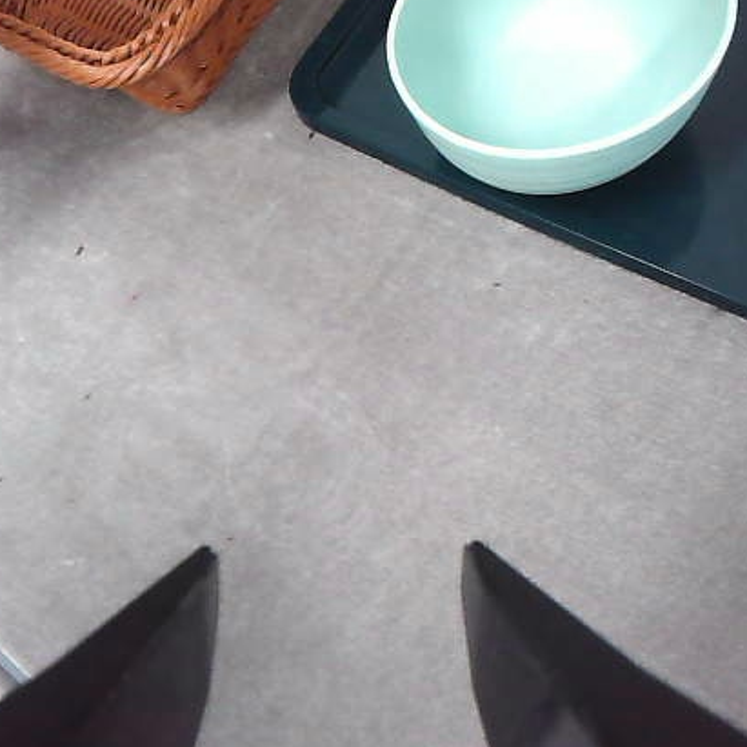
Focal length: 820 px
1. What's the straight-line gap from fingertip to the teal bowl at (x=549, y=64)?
28.9 centimeters, roughly.
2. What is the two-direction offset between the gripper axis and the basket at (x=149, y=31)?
Shift 7.7 centimeters to the left and 8.2 centimeters up.
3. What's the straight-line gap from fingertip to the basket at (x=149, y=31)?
28.4 centimeters, roughly.
